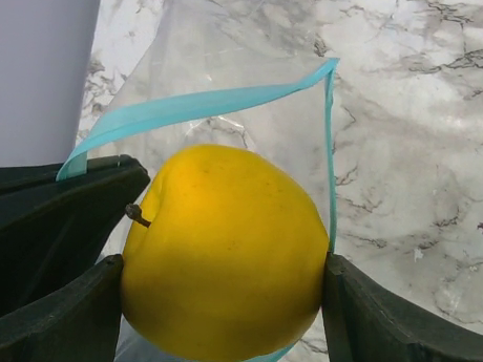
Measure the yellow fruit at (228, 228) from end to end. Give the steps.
True size ~ 6.8 cm
Edge pixels: (210, 361), (239, 149)
Size in pixels = sqrt((239 - 210)**2 + (361 - 149)**2) = 214 px
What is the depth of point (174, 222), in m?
0.118
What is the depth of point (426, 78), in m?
0.277
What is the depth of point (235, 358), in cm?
12.5
